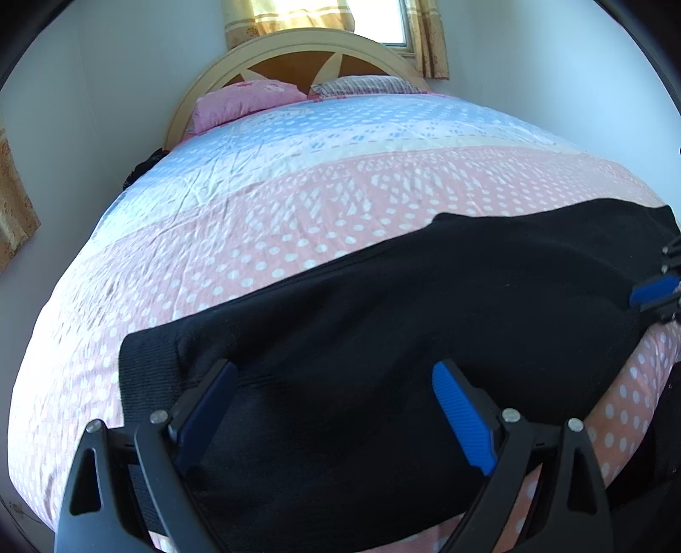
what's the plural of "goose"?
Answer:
geese
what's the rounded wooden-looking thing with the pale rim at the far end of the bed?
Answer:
a headboard
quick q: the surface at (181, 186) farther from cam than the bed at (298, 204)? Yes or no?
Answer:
yes
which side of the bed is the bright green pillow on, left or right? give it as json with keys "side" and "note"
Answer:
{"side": "left", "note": "the pillow on the left is pink, not bright green"}
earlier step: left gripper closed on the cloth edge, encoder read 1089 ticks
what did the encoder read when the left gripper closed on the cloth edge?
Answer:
it read 1089 ticks.
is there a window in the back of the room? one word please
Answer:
yes
